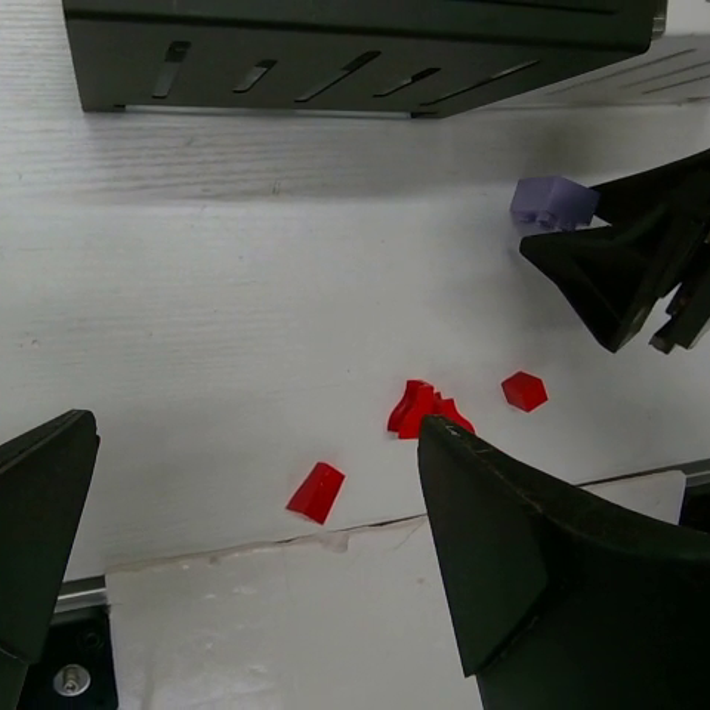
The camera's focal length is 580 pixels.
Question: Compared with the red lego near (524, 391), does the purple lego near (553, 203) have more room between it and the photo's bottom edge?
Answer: yes

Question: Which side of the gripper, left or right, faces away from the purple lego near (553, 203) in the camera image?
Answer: left

